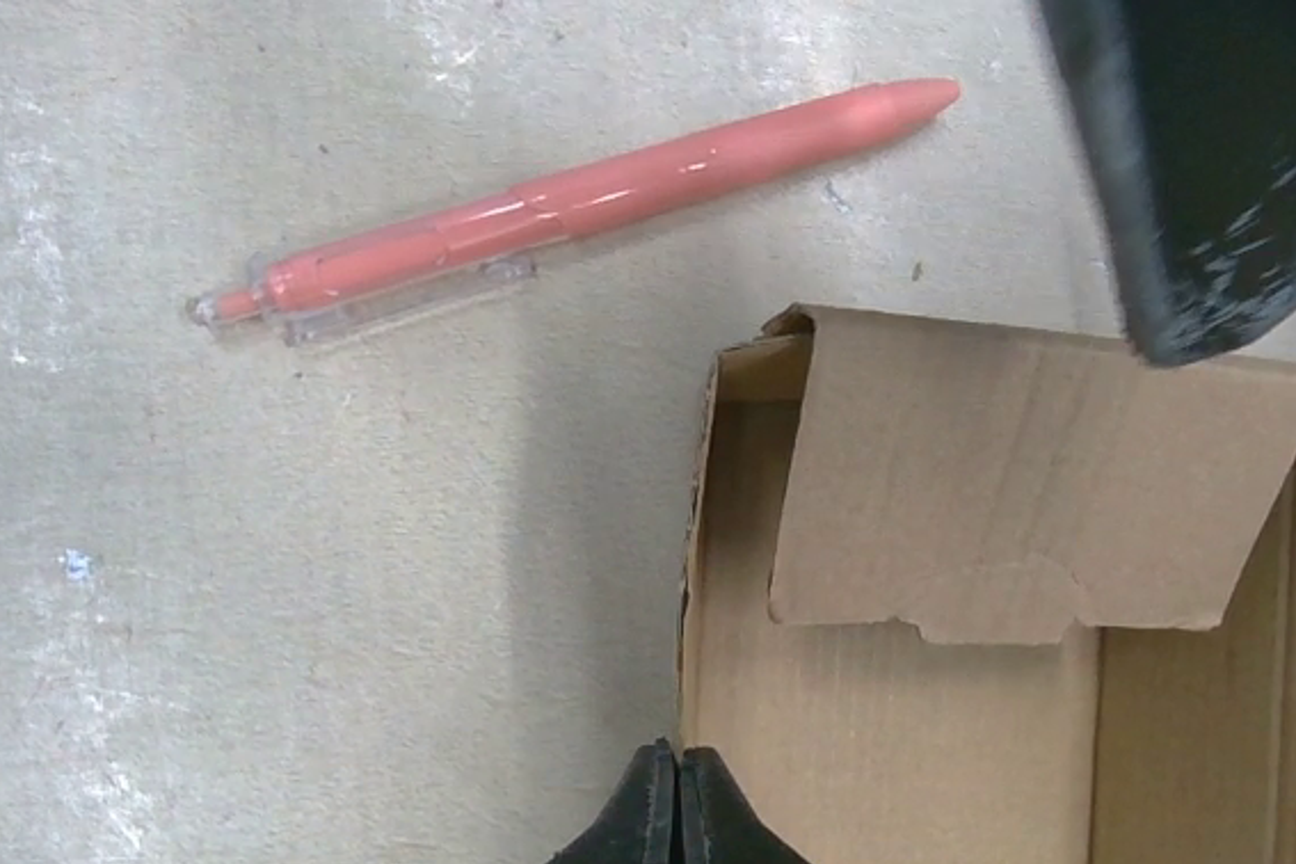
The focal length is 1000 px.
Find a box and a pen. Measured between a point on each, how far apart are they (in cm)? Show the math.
Box: pixel (1000, 504), depth ≈ 15.1 cm
Pen: pixel (414, 264), depth ≈ 17.1 cm
Gap across the image ≈ 10.4 cm
Depth gap = 17.1 − 15.1 = 2.0 cm
Straight-line distance = √(gap across the image² + depth gap²) = √(10.4² + 2.0²) = 10.6 cm
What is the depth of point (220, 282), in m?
0.17
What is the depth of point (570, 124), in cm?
18.5
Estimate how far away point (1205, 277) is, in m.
0.10
